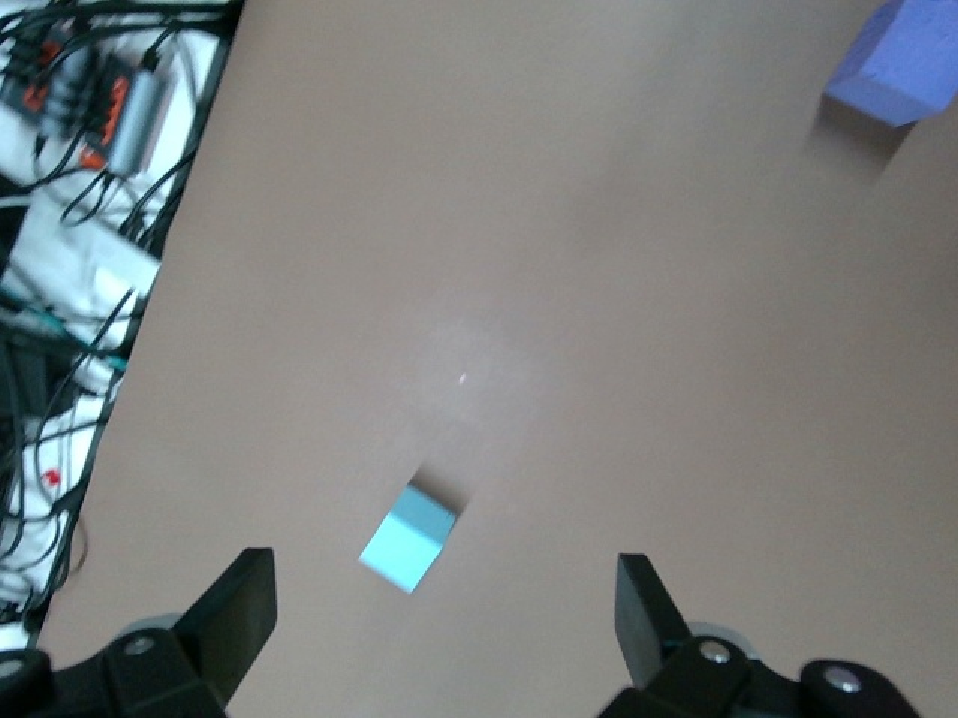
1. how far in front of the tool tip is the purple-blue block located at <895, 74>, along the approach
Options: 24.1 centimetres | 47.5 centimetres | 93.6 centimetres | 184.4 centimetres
24.1 centimetres
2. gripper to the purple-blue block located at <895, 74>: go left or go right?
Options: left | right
right
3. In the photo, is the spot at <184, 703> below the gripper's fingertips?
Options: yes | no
yes
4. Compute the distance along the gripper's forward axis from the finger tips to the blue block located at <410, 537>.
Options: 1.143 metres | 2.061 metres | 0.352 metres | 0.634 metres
0.352 metres
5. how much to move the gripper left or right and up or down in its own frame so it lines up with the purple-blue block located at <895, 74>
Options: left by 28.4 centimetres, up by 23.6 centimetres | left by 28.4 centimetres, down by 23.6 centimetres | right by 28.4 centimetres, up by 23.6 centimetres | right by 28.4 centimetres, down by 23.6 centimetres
right by 28.4 centimetres, up by 23.6 centimetres
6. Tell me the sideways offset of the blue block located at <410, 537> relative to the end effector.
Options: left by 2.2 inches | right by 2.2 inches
left by 2.2 inches
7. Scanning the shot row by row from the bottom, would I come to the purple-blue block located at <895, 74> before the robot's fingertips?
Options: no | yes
no
